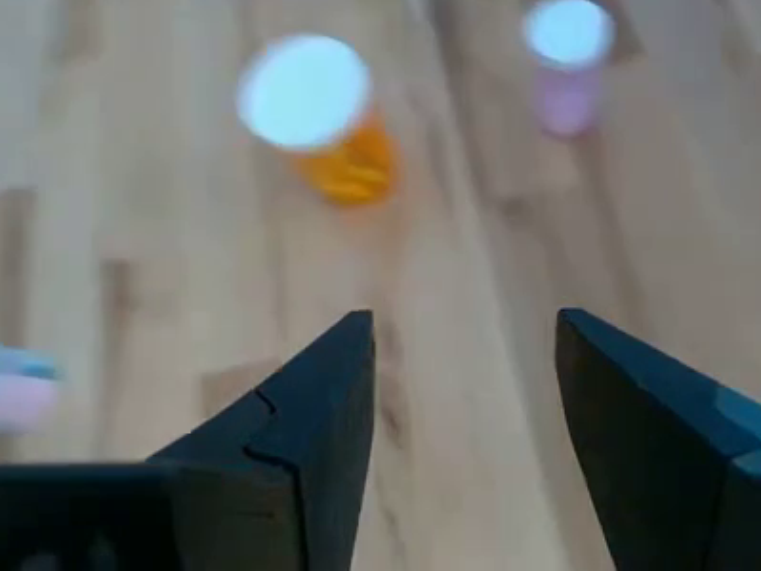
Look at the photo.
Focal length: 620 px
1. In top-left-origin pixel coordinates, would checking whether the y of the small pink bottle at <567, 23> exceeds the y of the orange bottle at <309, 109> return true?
No.
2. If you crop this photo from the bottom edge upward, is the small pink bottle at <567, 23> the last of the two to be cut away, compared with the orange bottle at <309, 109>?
Yes.
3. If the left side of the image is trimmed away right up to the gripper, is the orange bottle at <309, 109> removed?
Yes.
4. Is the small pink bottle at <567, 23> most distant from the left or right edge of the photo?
Left.
